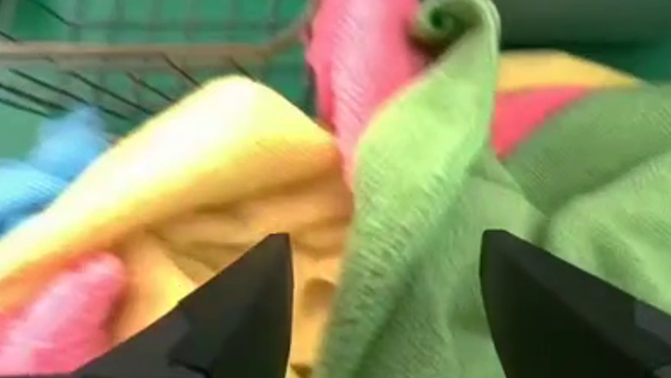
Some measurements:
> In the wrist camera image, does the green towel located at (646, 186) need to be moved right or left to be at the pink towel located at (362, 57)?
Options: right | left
left
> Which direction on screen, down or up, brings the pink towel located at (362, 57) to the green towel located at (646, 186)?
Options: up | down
down
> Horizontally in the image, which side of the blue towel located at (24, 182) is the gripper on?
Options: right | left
right
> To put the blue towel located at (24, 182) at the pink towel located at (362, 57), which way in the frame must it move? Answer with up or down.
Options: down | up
up
